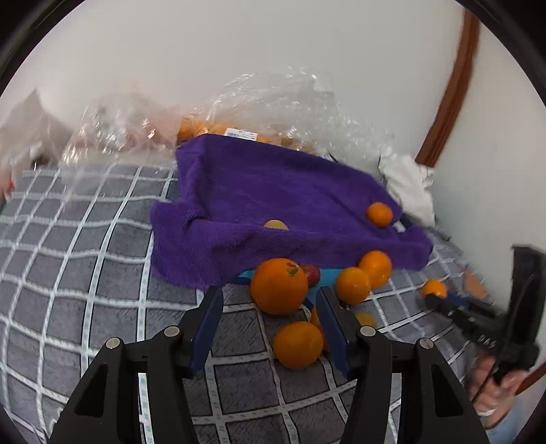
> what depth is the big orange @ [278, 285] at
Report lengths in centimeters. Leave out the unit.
13.7
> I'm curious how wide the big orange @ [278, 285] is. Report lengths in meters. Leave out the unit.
0.042
